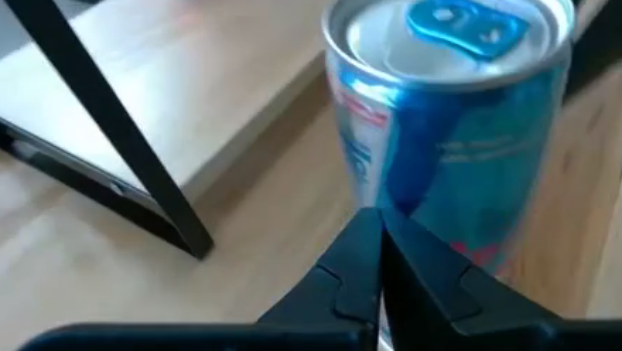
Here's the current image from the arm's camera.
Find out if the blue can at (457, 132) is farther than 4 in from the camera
no

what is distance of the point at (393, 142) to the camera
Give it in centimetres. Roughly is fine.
9 cm

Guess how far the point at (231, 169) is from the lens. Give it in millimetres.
264 mm

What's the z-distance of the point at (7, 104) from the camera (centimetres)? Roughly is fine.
26 cm

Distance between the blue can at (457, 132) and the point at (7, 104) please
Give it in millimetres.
266 mm

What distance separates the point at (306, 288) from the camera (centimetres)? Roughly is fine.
7 cm

